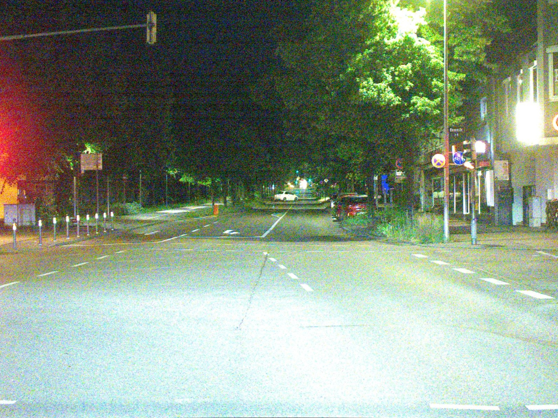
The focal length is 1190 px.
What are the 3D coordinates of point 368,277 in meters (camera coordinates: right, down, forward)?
(1.66, 1.26, 22.26)

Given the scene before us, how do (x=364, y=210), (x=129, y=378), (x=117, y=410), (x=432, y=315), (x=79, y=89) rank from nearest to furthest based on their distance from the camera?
(x=117, y=410), (x=129, y=378), (x=432, y=315), (x=79, y=89), (x=364, y=210)

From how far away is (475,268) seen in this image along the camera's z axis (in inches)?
1005

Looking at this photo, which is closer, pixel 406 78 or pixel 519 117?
pixel 406 78

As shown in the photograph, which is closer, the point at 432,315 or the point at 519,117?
the point at 432,315

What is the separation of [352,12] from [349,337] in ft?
93.7

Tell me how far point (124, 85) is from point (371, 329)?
4866 centimetres

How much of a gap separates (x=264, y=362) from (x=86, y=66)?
48.5m

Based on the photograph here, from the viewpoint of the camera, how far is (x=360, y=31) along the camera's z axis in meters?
40.2

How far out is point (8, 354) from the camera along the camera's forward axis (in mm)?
11203

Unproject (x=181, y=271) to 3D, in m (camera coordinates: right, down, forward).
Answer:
(-1.92, 1.22, 23.44)

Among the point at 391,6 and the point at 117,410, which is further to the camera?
the point at 391,6

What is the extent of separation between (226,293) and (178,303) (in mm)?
1948

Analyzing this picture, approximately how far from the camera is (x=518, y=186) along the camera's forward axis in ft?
166

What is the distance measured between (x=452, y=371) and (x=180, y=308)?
6097mm

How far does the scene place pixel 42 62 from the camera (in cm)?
6053

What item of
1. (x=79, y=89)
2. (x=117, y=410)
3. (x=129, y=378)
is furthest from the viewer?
(x=79, y=89)

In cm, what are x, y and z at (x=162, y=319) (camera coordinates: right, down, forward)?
(-141, 133, 1444)

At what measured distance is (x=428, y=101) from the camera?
3925 cm

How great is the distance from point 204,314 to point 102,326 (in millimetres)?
1818

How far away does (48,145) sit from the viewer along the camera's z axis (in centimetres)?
5924

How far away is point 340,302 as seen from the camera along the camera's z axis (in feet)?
55.2

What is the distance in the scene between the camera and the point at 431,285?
2047 cm
